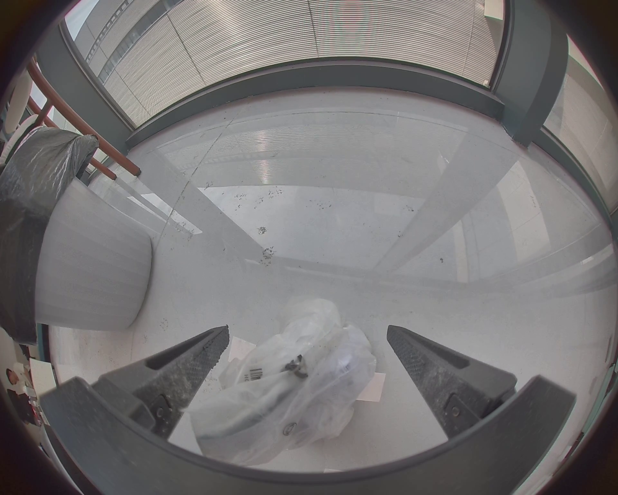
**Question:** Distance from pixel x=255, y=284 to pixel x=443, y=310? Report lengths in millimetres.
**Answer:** Looks like 200 mm.

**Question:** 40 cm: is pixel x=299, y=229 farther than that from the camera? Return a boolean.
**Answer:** false

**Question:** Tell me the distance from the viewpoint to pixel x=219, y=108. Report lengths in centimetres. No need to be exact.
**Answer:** 40 cm or so.

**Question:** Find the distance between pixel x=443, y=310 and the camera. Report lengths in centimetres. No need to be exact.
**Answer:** That's 13 cm.

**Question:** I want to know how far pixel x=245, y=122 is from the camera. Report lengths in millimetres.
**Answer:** Approximately 319 mm.

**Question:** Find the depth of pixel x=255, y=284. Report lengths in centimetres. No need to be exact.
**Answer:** I'd say 18 cm.

